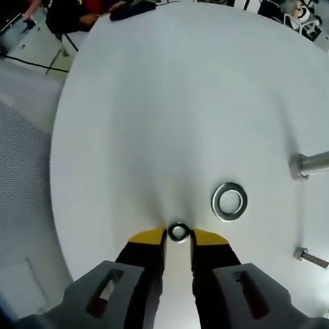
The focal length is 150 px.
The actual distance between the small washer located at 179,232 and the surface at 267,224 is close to 9.5 cm.
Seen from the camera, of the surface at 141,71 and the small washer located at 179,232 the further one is the surface at 141,71.
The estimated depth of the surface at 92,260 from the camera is 12.3 cm.
